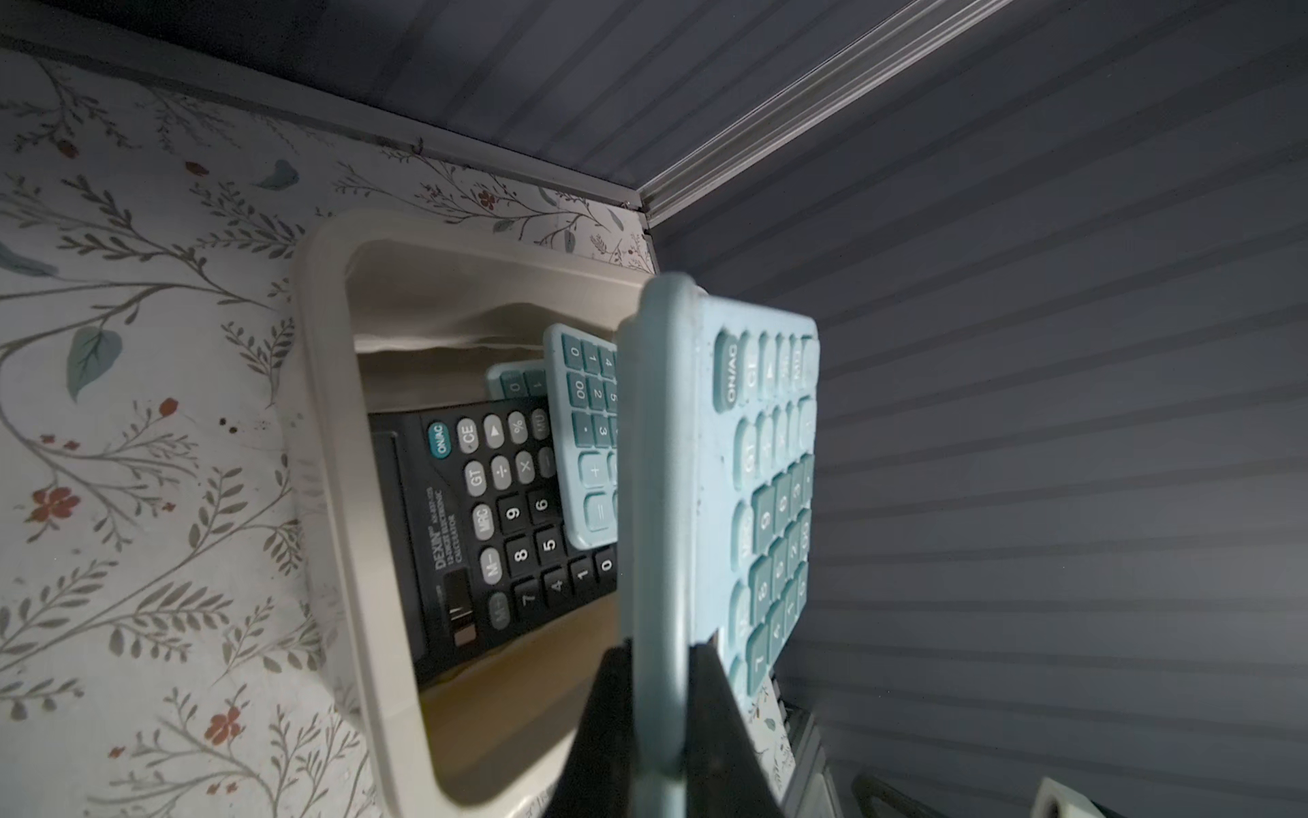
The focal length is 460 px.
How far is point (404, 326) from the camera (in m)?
0.262
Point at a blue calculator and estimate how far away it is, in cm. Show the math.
Position in the image: (579, 356)
Opposite edges: (580, 331), (584, 549)
Size in pixels = sqrt((584 - 580)^2 + (549 - 331)^2) = 218 px
True size: about 11.4 cm
Distance = focal length * true size / size in pixels = 460 * 11.4 / 218 = 24.1 cm
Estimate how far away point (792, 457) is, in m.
0.151
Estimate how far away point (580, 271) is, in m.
0.251
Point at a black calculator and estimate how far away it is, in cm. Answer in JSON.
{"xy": [492, 574], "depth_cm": 22.8}
